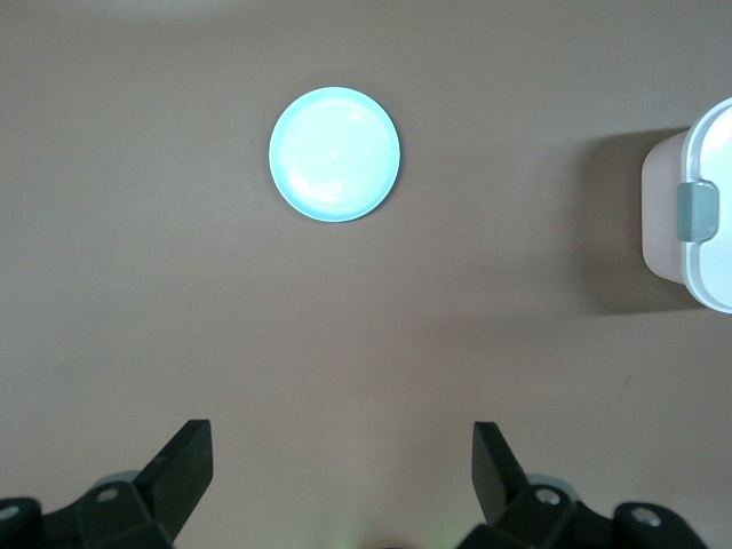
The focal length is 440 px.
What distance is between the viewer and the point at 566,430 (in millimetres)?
678

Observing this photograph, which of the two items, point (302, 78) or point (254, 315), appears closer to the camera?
point (302, 78)

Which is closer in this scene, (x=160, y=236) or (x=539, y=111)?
(x=539, y=111)

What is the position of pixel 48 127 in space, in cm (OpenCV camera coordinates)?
(-47.9, -22.6, 65.5)

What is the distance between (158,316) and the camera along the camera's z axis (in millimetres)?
685

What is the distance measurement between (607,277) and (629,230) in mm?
73

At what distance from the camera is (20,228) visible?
0.677m

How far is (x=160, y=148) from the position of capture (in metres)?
0.651

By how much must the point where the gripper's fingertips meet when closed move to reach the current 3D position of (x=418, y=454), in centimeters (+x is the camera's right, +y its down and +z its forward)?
(8.6, 21.3, 53.1)

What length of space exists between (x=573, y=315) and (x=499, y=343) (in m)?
0.117

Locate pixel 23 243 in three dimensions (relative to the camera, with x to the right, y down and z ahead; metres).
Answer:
(-0.536, -0.056, 0.680)

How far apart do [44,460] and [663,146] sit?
104.2 centimetres

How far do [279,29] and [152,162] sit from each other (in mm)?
268

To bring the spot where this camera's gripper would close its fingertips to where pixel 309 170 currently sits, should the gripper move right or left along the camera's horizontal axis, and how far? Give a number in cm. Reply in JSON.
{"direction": "left", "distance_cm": 7.6}

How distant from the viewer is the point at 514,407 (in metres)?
0.678

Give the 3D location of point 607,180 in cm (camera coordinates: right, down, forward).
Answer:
(33.9, -14.1, 62.7)

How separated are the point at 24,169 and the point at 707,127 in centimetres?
90.5

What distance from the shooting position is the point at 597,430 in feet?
2.219

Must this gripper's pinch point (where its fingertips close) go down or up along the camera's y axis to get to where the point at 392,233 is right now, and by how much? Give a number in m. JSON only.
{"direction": "up", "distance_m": 0.129}

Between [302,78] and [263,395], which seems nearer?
[302,78]

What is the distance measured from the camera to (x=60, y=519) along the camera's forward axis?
10.3 centimetres

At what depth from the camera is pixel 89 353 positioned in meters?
0.699

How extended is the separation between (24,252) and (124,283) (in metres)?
0.163

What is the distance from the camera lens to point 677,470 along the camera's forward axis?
2.227 ft

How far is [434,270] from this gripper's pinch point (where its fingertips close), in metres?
0.508
